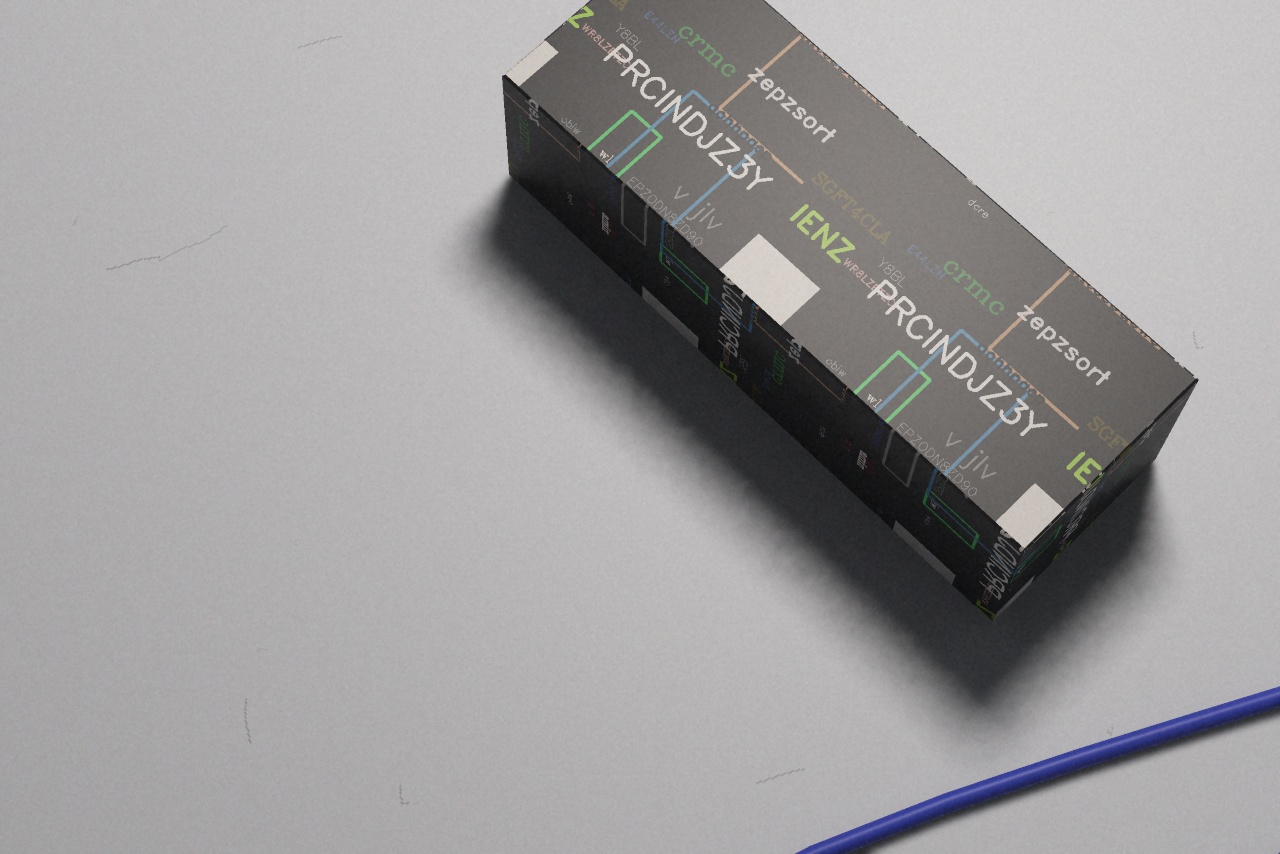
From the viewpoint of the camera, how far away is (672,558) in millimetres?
796

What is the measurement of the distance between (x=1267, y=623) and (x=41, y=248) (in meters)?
0.39

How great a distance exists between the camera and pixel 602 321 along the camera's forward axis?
0.82 meters

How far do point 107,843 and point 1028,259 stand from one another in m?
0.31

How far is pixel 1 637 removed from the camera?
0.78 m

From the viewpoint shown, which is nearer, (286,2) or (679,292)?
(679,292)

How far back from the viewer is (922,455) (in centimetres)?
73.9

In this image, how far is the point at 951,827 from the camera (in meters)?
0.77

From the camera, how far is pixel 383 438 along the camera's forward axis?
0.81 m

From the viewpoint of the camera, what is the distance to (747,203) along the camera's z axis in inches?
30.14

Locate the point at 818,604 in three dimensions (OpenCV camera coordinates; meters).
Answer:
(0.052, 0.052, 0.791)

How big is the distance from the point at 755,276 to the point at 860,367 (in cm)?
4.0

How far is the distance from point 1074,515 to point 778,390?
9.5 cm

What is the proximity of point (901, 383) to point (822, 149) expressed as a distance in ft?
0.25

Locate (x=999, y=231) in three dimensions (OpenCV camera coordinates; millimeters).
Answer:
(102, -55, 763)

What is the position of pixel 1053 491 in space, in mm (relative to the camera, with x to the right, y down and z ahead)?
(113, 18, 735)

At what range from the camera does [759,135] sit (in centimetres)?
77.3

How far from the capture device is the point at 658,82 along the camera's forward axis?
2.556ft

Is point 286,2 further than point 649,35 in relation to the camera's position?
Yes

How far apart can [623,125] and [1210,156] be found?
0.648 feet

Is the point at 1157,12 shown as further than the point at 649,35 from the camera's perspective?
Yes
